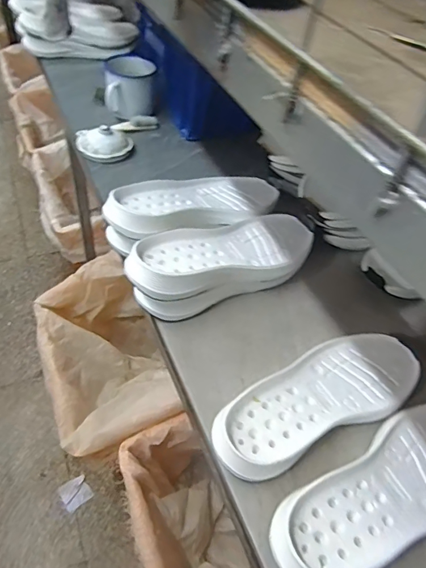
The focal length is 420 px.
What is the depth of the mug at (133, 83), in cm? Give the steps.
Edges: (129, 54), (129, 119)
True span ≈ 13.7 cm
Apparent span = 119 - 54 = 65 px
Distance = focal length × true span / apparent span = 420 × 13.7 / 65 = 88.5 cm
